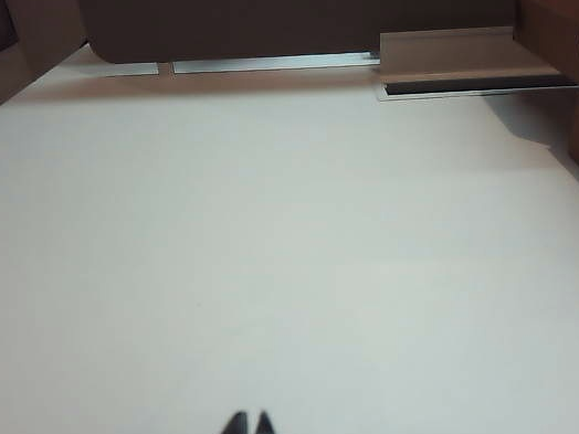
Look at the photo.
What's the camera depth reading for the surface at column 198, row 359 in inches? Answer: 11.4 inches
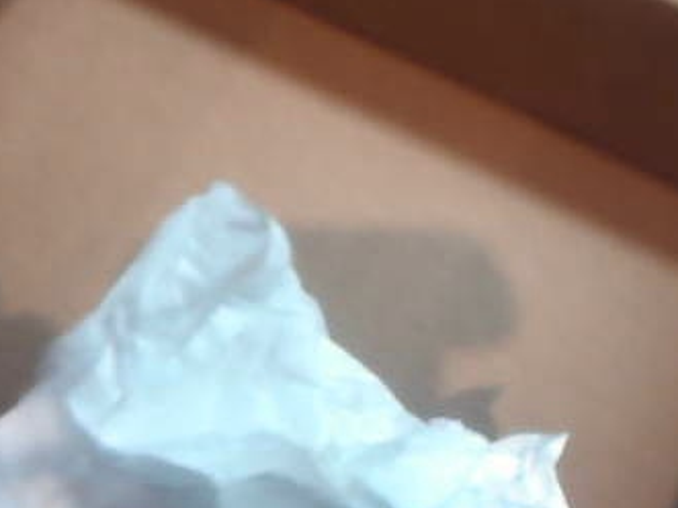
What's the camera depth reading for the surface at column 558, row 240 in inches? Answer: 8.3 inches
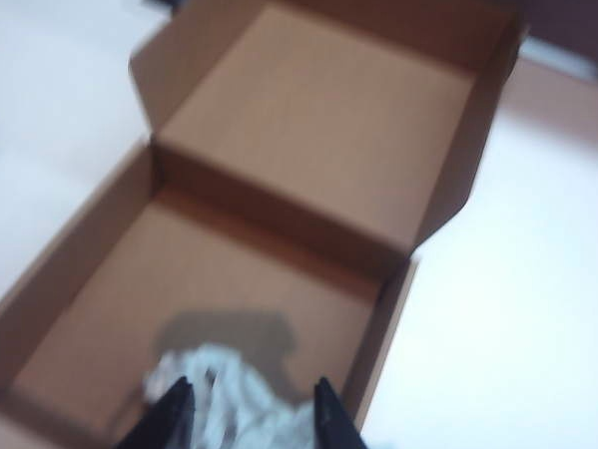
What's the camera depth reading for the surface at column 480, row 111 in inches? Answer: 12.1 inches
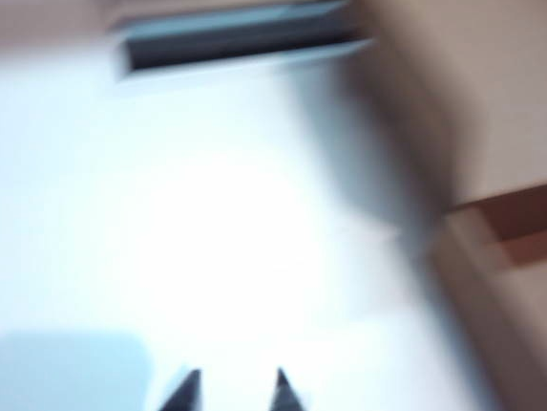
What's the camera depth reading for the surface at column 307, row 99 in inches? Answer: 12.6 inches
